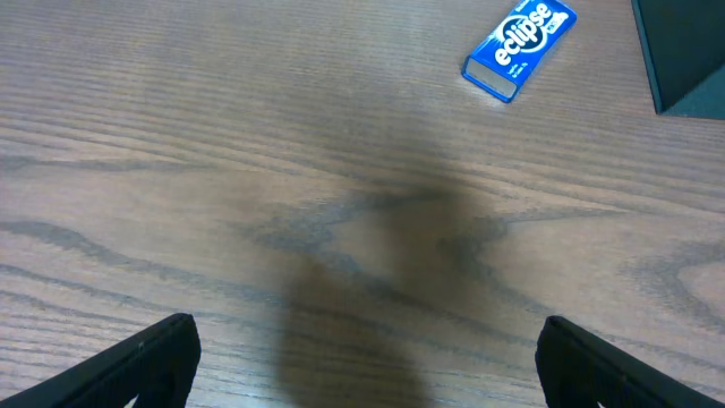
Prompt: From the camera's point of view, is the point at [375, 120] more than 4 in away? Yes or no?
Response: yes

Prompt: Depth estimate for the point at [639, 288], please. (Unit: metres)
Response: 0.20 m

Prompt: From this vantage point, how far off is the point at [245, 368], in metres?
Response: 0.18 m

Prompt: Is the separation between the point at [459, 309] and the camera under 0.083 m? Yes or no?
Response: no

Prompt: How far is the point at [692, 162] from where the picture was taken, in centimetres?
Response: 22 cm

